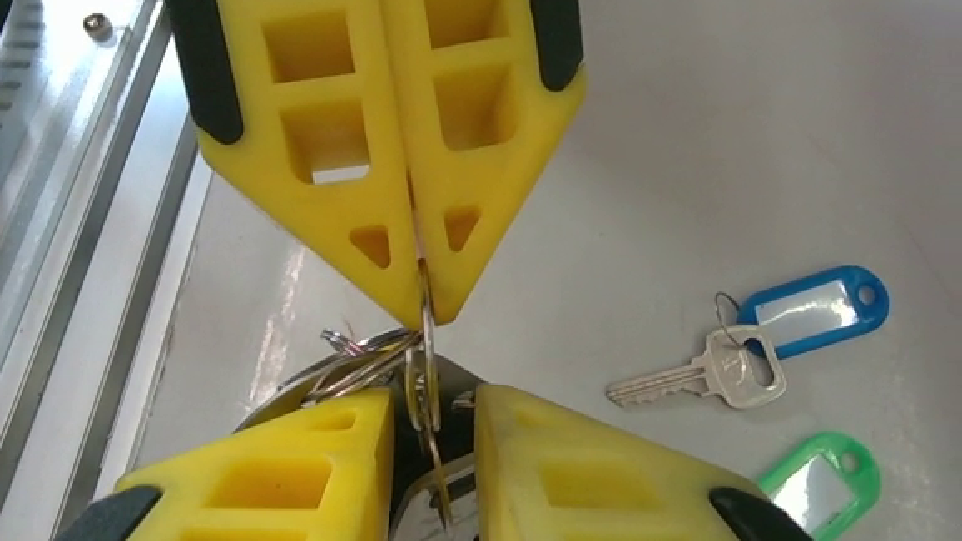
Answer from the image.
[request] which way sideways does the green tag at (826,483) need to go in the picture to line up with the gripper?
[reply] left
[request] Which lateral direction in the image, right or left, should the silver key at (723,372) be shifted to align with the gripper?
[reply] left
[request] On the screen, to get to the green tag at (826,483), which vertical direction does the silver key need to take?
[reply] down
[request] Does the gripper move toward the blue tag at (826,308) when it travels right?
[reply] Yes.
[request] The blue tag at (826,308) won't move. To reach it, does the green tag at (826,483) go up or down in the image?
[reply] up
